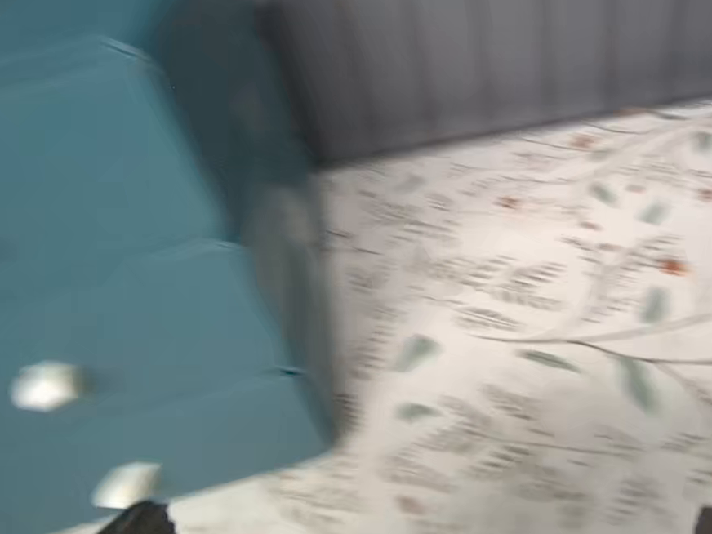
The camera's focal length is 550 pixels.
[request] Estimate depth: the spot at pixel (452, 167). Report lengths in inches. Reply in plain English.
[reply] The distance from the camera to the spot at pixel (452, 167) is 18.8 inches.
[request] Estimate the true distance between the spot at pixel (523, 337) and the spot at pixel (484, 233). Report lengths in inches. Reply in plain English.
[reply] The vector from the spot at pixel (523, 337) to the spot at pixel (484, 233) has a length of 3.9 inches.
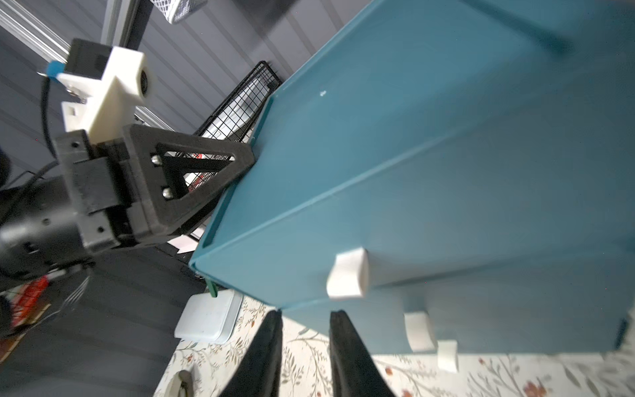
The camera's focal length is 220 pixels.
[request] Estimate depth: the spot at pixel (410, 74). Report lengths in inches. Reply in plain English.
[reply] The distance from the camera to the spot at pixel (410, 74) is 3.8 inches.
[request] Estimate the true distance between the spot at pixel (526, 66) and the spot at pixel (410, 74). Report lengths in inches. Reply in plain English.
[reply] The vector from the spot at pixel (526, 66) to the spot at pixel (410, 74) has a length of 1.6 inches.
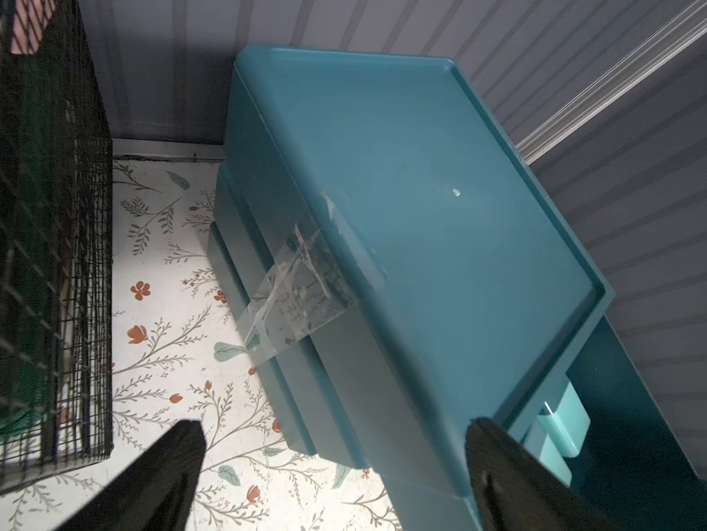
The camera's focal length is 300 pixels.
[request] Estimate depth: the spot at pixel (208, 68). Report lengths in inches. Reply in plain English.
[reply] The distance from the camera to the spot at pixel (208, 68) is 12.0 inches.
[request] Estimate the true distance between the spot at pixel (205, 309) and the spot at pixel (592, 319). Report lengths in inches. Reply in plain English.
[reply] The vector from the spot at pixel (205, 309) to the spot at pixel (592, 319) has a length of 12.2 inches.
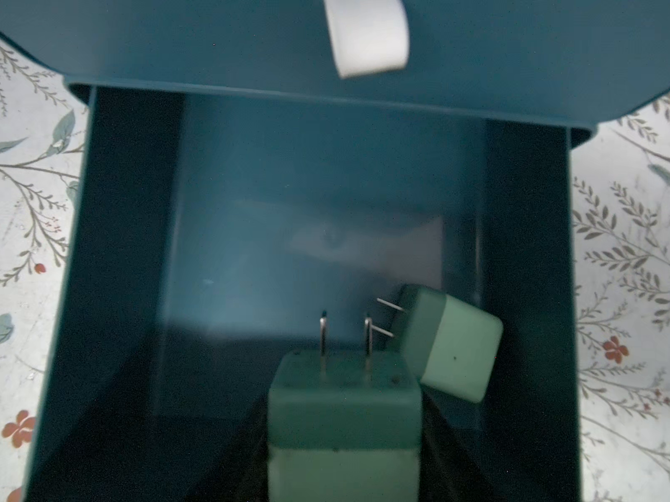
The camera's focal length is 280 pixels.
[request] Estimate depth: the spot at pixel (199, 334). Report lengths in inches. Reply in plain English.
[reply] The distance from the camera to the spot at pixel (199, 334) is 6.2 inches.
[request] Estimate the true distance between the spot at pixel (563, 300) and the spot at pixel (248, 20). Report lengths in inches. Reply in plain English.
[reply] The vector from the spot at pixel (563, 300) to the spot at pixel (248, 20) has a length of 5.2 inches.
